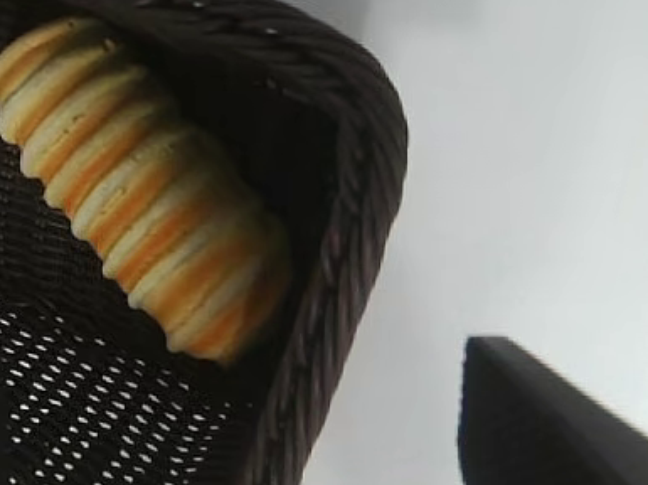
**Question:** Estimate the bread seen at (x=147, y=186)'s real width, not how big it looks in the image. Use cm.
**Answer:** Best guess: 5.9 centimetres.

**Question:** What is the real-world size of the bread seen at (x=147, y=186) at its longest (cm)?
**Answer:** 13.6 centimetres end to end.

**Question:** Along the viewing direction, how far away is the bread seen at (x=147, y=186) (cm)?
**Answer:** The depth is 29.6 centimetres.

